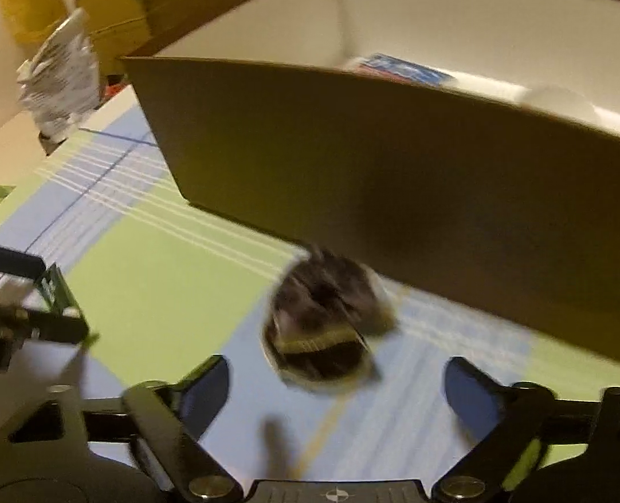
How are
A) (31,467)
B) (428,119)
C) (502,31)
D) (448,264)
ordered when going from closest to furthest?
1. (31,467)
2. (428,119)
3. (448,264)
4. (502,31)

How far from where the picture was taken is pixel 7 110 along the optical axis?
1.290 metres

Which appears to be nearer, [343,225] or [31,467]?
[31,467]

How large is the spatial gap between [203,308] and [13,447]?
0.182 metres

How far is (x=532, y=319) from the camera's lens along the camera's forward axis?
7.39 inches

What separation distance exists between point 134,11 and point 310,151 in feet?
3.568

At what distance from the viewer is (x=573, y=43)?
0.890 ft

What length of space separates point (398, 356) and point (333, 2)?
341 mm

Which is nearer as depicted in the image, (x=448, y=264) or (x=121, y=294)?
(x=448, y=264)

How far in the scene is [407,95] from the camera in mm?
139

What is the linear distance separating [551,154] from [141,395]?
138 mm

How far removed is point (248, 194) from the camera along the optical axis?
24.8 centimetres

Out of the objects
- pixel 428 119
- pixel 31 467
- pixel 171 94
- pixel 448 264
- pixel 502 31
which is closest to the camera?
pixel 31 467

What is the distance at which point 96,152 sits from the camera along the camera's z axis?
0.387 metres

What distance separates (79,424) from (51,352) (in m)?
0.205

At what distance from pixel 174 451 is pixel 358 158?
0.457 ft

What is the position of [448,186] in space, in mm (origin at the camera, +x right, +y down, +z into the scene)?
(54, -26, 160)

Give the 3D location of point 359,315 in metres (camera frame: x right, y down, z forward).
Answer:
(0.022, 0.028, 0.188)

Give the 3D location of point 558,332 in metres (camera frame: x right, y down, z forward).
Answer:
(0.122, 0.040, 0.183)

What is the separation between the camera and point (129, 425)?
8.0cm

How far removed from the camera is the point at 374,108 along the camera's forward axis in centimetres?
15.2

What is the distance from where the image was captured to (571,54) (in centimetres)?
28.0

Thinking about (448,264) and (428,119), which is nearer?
(428,119)
